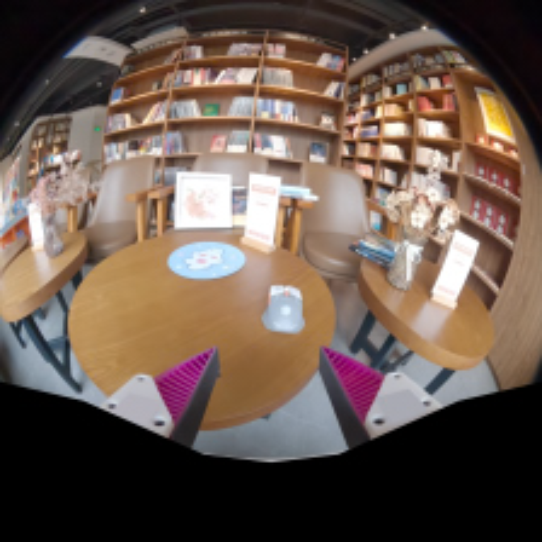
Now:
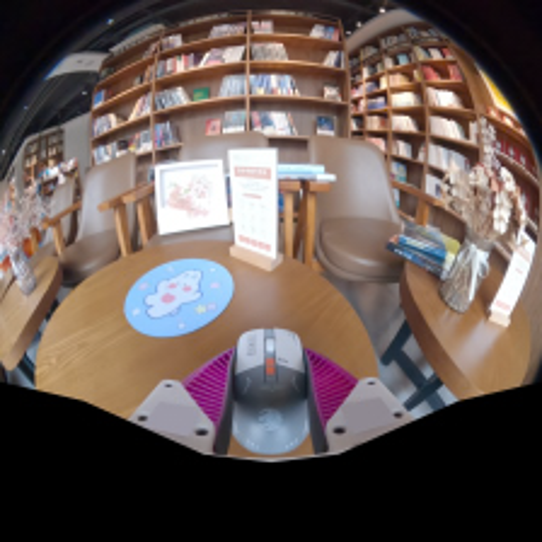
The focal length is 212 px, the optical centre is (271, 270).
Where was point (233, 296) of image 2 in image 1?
[245, 264]
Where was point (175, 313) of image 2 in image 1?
[208, 268]
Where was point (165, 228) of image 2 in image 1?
[180, 224]
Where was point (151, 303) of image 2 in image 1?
[189, 262]
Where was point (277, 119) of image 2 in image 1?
[276, 142]
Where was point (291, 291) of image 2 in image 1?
[281, 264]
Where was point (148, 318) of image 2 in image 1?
[189, 270]
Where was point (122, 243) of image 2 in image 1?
[139, 232]
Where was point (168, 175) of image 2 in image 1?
[186, 181]
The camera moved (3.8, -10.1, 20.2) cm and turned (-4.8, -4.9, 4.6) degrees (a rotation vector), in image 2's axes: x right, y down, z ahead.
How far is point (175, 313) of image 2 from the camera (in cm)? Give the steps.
Same point in image 1: (208, 268)
Lens distortion: too large to triangulate
Depth by eye ≈ 29.6 cm
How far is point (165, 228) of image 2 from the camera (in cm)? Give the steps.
Same point in image 1: (180, 224)
Lens distortion: too large to triangulate
Depth by eye ≈ 74.1 cm
